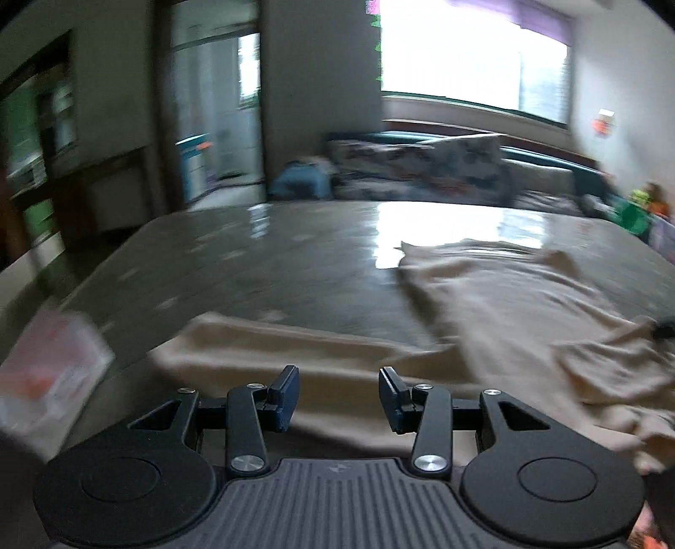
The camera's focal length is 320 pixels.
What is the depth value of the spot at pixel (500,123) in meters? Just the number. 2.34
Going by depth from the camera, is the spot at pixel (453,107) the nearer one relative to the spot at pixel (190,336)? no
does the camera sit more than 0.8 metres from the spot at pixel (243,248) no
